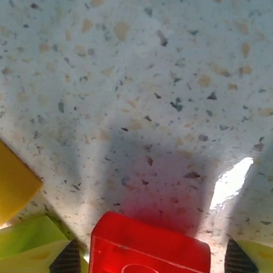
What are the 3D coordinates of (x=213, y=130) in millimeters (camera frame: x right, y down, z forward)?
(20, -2, 76)

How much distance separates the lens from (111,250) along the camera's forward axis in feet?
0.287

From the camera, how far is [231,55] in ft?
0.214

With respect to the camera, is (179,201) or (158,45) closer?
(158,45)

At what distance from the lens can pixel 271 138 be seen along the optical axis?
0.237 ft

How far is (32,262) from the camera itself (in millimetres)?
74

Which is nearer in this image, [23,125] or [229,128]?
[229,128]

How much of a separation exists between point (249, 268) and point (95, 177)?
5.4cm

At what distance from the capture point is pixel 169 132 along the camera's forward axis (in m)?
0.080

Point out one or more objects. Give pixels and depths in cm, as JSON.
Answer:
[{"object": "red lego", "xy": [145, 270], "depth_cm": 8.7}]

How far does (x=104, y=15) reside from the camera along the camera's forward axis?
6.9cm

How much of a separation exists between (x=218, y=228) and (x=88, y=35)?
0.071 meters

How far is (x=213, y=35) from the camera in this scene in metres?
0.064

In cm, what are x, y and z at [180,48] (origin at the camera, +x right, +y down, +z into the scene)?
(1.0, -2.1, 6.8)

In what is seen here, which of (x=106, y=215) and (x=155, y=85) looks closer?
(x=155, y=85)

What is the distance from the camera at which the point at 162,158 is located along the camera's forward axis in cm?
8.5

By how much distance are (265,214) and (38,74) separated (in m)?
0.078

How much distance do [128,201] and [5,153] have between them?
45 millimetres
